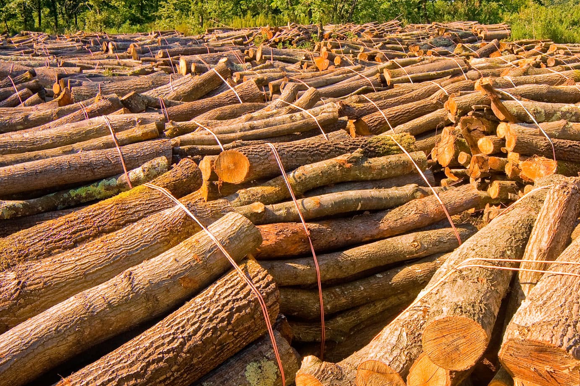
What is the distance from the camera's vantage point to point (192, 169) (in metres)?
4.22

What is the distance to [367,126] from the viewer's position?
5489mm

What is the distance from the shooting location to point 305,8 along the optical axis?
43.5 ft

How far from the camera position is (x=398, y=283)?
12.7 ft

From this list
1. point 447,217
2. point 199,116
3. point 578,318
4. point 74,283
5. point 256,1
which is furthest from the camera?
point 256,1

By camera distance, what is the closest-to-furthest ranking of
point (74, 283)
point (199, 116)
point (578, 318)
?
point (578, 318) < point (74, 283) < point (199, 116)

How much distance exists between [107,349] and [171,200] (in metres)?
1.28

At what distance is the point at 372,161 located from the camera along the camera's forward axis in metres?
4.68

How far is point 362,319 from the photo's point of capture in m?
3.83

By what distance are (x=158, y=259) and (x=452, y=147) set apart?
326 cm

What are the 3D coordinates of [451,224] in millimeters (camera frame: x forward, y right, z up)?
(4161, 1488, -290)

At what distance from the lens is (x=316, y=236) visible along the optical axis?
3878mm

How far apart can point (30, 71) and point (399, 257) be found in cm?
793

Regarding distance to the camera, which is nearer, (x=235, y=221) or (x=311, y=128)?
(x=235, y=221)

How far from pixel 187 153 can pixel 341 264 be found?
6.40 feet

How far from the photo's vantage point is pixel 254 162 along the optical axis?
4217mm

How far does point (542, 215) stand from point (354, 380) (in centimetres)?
187

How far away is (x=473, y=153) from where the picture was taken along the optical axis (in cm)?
488

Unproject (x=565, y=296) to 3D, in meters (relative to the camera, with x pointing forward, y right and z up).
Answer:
(2.51, 1.57, -0.59)

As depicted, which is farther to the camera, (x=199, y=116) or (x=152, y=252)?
(x=199, y=116)

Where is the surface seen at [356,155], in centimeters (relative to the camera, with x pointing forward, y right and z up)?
(462, 67, 37)

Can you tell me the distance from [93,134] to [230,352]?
3.30 metres
